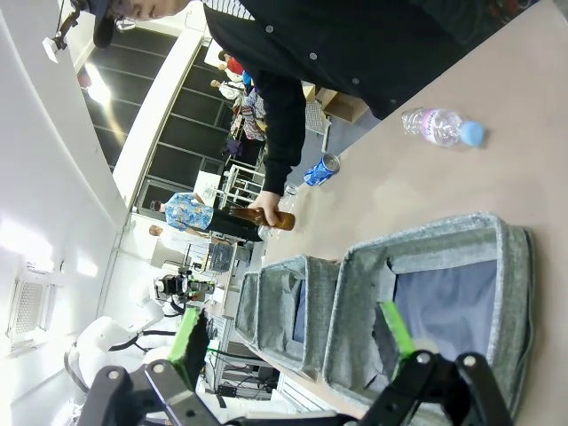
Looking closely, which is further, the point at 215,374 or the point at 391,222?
the point at 215,374

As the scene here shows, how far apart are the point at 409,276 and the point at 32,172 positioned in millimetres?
2897

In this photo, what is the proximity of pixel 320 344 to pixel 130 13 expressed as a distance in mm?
733

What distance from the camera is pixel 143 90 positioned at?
5428 mm

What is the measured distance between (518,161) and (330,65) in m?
0.418

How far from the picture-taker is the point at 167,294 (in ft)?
3.731

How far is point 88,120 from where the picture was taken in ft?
9.816

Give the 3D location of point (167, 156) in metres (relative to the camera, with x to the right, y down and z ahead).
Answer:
(-2.468, -1.314, 6.347)

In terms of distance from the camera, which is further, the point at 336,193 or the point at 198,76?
the point at 198,76

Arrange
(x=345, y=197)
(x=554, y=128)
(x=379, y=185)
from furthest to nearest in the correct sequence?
(x=345, y=197), (x=379, y=185), (x=554, y=128)

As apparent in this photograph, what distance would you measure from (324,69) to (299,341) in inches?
24.61

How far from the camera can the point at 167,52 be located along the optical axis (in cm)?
551.9

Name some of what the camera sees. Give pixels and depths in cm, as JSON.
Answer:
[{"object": "Can basket", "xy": [444, 235], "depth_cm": 33.8}, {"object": "blue can", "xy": [319, 169], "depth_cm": 83.3}]

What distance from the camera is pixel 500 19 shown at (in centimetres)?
41.6

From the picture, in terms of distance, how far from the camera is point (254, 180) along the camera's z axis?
5.872m

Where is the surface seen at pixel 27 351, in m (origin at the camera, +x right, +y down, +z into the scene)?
(-2.596, 1.340, 2.287)

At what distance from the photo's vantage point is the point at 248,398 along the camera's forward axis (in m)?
2.360

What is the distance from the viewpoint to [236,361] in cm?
232.0
